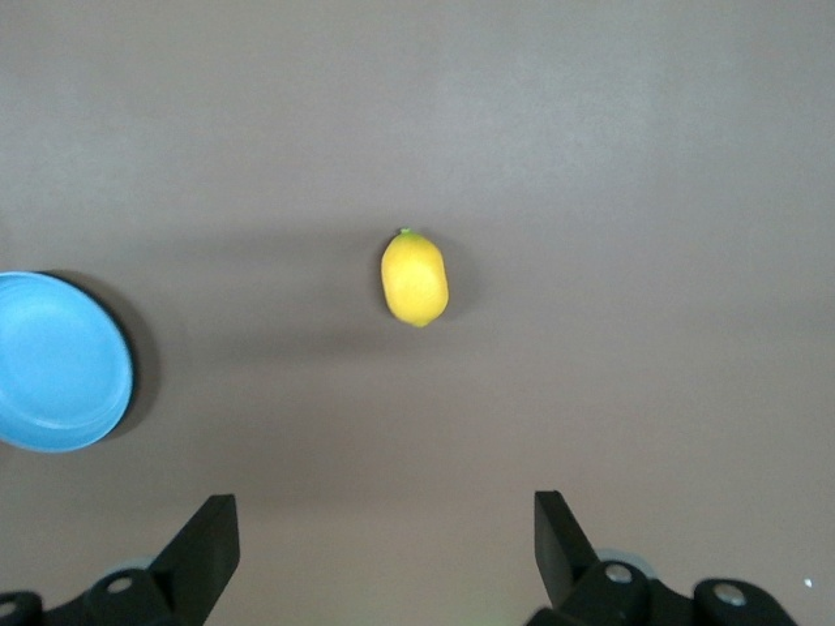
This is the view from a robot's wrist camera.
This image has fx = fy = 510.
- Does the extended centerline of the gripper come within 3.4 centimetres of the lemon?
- No.
